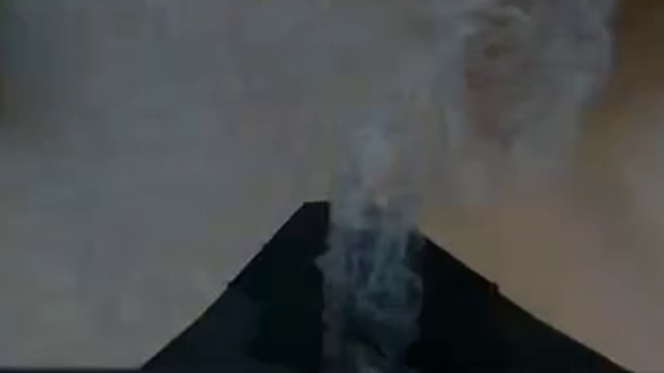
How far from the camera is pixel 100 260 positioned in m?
0.26

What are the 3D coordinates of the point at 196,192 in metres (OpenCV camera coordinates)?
(-0.055, 0.002, 0.267)

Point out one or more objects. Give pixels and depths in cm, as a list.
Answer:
- bubble wrap [374, 229]: 9.3 cm

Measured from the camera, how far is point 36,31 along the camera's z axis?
28.0 cm

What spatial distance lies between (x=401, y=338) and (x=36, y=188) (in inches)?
8.86

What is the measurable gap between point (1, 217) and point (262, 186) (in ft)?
0.34

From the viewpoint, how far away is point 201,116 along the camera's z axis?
0.907 feet

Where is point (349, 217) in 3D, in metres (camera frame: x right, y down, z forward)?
(0.002, 0.004, 0.098)

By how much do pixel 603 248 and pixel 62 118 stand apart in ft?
0.74

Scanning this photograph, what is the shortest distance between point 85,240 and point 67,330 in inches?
1.35

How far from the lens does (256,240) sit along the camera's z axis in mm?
263

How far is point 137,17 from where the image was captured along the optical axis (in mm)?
287

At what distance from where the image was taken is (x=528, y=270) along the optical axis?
27.2 centimetres

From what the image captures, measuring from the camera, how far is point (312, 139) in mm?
278

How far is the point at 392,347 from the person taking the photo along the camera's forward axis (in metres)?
0.08
